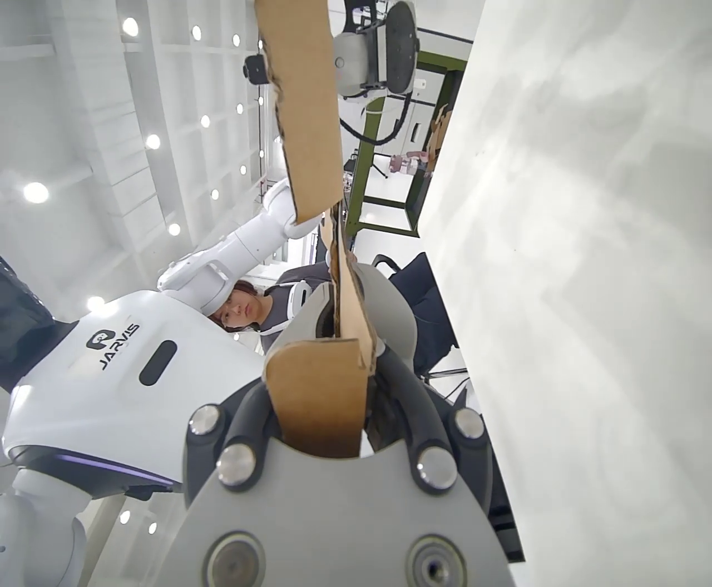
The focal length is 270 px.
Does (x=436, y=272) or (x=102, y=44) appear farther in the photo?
(x=102, y=44)

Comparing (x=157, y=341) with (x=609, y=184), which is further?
(x=157, y=341)

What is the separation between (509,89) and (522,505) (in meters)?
0.521

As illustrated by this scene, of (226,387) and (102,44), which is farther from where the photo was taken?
(102,44)

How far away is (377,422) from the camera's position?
3.38 inches

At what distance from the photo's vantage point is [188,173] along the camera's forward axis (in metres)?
5.063

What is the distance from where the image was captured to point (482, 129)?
1.409 ft

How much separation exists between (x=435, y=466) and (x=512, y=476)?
0.320 meters

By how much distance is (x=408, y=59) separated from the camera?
20.8 cm

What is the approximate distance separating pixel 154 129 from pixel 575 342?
5995 mm

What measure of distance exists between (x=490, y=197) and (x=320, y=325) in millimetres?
388

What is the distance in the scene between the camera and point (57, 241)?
3.333m

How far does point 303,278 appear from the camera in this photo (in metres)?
1.057

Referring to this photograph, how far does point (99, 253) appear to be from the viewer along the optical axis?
3.940m

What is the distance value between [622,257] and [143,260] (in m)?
5.748

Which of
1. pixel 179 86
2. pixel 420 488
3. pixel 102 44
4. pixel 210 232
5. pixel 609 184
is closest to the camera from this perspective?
pixel 420 488

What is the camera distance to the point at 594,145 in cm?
21.9

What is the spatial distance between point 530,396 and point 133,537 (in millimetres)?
5599

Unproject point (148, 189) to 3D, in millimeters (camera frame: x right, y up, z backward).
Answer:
(-3436, 1510, -4457)

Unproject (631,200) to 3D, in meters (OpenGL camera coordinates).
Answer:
(0.218, 0.058, -0.183)

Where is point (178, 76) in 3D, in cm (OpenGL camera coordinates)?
(-289.3, 345.0, -432.7)

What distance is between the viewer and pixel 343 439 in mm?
75

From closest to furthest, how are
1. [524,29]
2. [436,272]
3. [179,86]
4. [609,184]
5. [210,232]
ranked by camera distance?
[609,184], [524,29], [436,272], [179,86], [210,232]
